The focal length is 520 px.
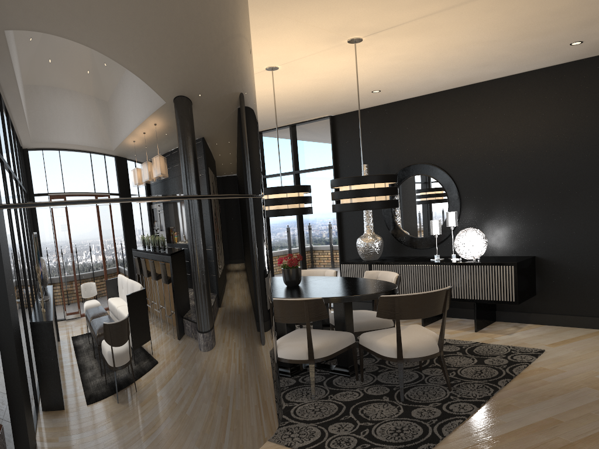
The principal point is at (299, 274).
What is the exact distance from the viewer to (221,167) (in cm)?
110

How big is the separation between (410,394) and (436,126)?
3.63m

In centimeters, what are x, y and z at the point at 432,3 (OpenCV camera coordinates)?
(88, -178, 340)

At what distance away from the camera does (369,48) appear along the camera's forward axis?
4271mm

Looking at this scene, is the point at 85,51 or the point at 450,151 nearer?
the point at 85,51

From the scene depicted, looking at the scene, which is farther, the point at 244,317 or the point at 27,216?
the point at 244,317

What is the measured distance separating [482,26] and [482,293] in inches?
105

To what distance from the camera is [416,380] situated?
4.17 m

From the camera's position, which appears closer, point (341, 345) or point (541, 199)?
point (341, 345)

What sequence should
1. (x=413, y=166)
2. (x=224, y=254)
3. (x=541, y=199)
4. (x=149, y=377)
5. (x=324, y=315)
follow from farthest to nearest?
(x=413, y=166)
(x=541, y=199)
(x=324, y=315)
(x=224, y=254)
(x=149, y=377)

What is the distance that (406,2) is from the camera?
3.35 m

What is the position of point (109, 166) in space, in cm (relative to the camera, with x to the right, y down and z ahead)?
(-34, -19, 92)

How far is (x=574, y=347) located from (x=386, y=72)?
3.17m

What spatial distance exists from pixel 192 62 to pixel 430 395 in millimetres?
3323

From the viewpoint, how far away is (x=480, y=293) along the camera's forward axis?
18.1 ft

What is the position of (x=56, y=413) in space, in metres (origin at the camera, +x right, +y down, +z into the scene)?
(-0.42, 0.24, 0.90)

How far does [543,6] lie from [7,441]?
4130 millimetres

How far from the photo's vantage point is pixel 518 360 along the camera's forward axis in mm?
4503

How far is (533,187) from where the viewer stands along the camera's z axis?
5.59m

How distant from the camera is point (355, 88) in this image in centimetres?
565

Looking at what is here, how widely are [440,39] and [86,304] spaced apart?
4.09 meters

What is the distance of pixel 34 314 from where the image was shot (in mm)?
877

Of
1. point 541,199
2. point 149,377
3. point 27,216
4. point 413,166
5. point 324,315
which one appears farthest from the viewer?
point 413,166
